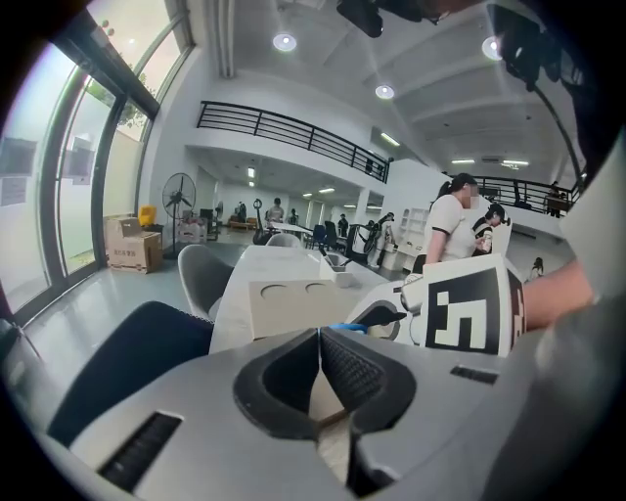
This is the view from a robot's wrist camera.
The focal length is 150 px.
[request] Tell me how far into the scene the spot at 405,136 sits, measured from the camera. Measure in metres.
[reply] about 4.286 metres
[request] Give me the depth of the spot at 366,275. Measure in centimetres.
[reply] about 70.1 centimetres
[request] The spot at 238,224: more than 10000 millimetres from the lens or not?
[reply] no
